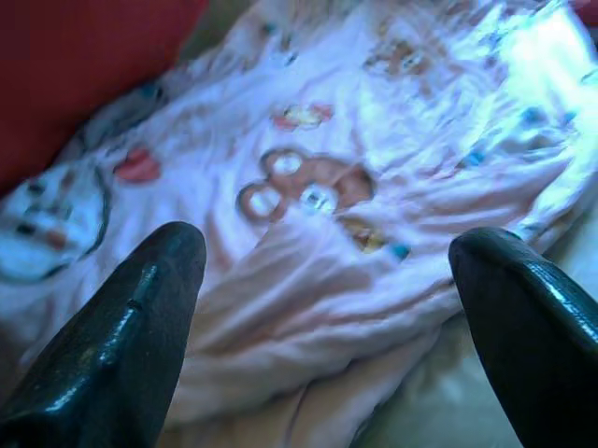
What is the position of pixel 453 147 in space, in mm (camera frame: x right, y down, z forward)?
(265, -135, 637)

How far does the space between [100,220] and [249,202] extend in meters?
0.204

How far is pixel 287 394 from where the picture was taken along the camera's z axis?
0.337 meters

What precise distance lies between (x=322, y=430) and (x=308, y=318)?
9.6 centimetres

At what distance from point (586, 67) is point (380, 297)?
769 millimetres

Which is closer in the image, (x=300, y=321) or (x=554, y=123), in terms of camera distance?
(x=300, y=321)

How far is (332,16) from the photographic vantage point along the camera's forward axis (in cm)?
107.1

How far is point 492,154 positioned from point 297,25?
689 millimetres

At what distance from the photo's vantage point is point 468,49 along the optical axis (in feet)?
3.007

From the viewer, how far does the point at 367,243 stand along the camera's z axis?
0.433 m

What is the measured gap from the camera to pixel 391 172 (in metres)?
0.585

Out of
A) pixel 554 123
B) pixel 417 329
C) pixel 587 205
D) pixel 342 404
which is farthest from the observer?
pixel 554 123

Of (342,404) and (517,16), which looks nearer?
(342,404)

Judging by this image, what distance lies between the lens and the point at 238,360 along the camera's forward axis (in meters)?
0.320

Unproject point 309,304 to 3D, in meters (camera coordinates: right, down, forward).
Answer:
(0.009, 0.074, 0.345)

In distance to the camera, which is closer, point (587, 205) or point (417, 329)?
point (417, 329)

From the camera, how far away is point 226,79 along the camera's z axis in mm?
692

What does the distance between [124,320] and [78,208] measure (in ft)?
1.717

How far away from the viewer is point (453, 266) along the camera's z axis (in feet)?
0.341

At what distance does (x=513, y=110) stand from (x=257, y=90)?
18.16 inches

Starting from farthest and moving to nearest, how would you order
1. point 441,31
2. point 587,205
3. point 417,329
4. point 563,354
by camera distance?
point 441,31 → point 587,205 → point 417,329 → point 563,354

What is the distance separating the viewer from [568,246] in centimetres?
50.4

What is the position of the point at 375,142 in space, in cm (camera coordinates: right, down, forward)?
(13.1, -14.4, 64.5)
